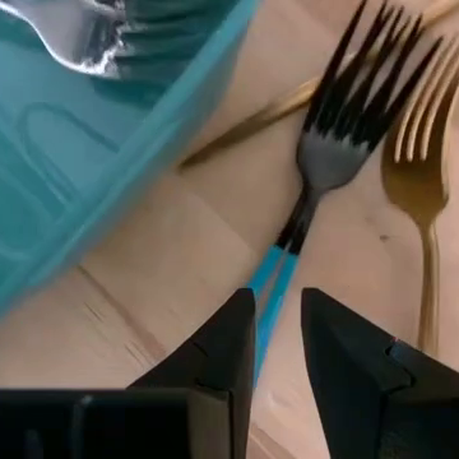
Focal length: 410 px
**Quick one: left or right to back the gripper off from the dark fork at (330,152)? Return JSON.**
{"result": "left"}

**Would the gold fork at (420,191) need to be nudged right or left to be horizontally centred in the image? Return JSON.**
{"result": "left"}

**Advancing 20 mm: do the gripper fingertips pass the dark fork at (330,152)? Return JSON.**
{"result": false}

